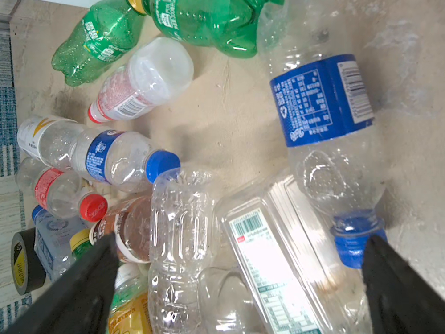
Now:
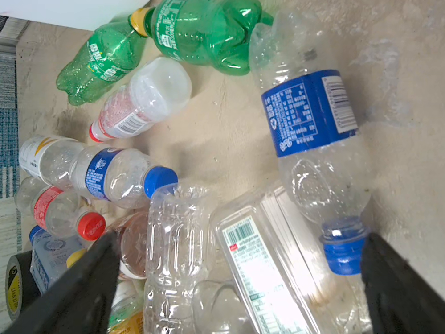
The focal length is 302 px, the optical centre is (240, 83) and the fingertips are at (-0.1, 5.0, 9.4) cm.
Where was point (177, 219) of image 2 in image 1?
[180, 206]
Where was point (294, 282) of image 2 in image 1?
[302, 272]
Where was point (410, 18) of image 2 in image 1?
out of view
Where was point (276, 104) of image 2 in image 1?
[287, 91]
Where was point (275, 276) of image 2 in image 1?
[283, 268]
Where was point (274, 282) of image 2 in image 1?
[283, 275]
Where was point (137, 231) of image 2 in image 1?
[140, 216]
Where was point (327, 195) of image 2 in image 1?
[341, 188]
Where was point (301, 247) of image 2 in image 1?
[310, 237]
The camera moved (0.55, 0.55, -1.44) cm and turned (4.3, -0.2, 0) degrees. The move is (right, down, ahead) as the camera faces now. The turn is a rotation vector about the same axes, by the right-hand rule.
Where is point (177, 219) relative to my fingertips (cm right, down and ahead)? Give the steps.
In image 1: (180, 206)
Lens distortion: small, but non-square pixels can throw off triangulation
Estimated depth ≈ 25.1 cm
Right of the camera ≈ -5.3 cm
Down from the camera ≈ 10.6 cm
Offset = (right, down, depth) - fingertips = (-5.3, 10.6, 25.1) - (-0.1, 5.0, 9.4) = (-5.2, 5.6, 15.7) cm
Would the fingertips close on that exact spot? no
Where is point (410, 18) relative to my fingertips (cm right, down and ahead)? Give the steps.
In image 1: out of view, so can't triangulate
Estimated depth ≈ 19.9 cm
Right of the camera ≈ 11.2 cm
Down from the camera ≈ -4.0 cm
Offset = (right, down, depth) - fingertips = (11.2, -4.0, 19.9) - (-0.1, 5.0, 9.4) = (11.3, -9.0, 10.5) cm
Would the fingertips close on that exact spot? no
